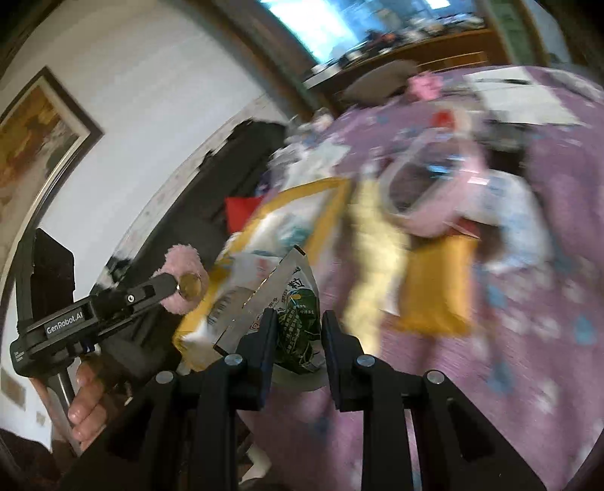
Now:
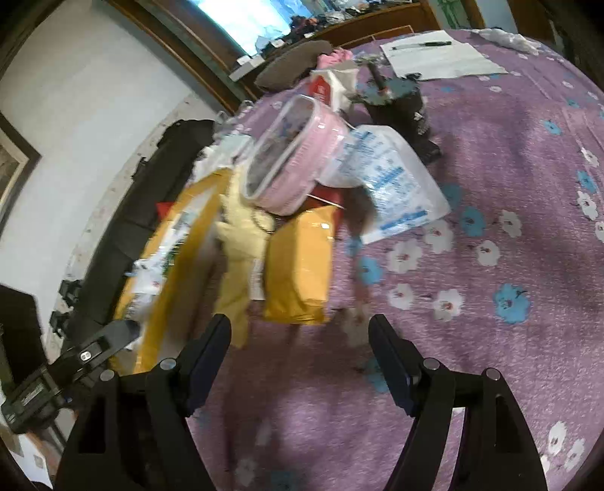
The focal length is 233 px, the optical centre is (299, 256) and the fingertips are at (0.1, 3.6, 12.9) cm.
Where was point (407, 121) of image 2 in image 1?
[515, 168]
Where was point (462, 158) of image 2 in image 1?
[557, 210]
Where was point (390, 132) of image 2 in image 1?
[516, 181]
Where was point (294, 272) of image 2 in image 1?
[446, 290]
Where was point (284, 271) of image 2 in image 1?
[434, 288]
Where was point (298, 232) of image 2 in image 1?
[449, 255]
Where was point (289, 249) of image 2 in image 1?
[440, 269]
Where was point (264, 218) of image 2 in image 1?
[402, 235]
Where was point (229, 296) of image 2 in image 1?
[368, 304]
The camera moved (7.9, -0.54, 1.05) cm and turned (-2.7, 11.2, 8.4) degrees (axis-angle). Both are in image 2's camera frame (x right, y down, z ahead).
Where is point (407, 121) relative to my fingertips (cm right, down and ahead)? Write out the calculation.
Same point in image 1: (515, 168)
Lens distortion: too large to triangulate
Depth ≈ 16.2 cm
Right of the camera ≈ 9.4 cm
Down from the camera ≈ -11.7 cm
From the fingertips = (right, down, depth) - fingertips = (9.4, -11.7, 16.2) - (0.1, 3.6, 12.9) = (9.3, -15.3, 3.3) cm
Between the fingers? no
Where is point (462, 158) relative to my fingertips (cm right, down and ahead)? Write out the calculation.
Same point in image 1: (557, 210)
Lens distortion: too large to triangulate
Depth ≈ 14.2 cm
Right of the camera ≈ 13.1 cm
Down from the camera ≈ -7.8 cm
From the fingertips = (right, down, depth) - fingertips = (13.1, -7.8, 14.2) - (0.1, 3.6, 12.9) = (13.0, -11.4, 1.3) cm
Between the fingers? no
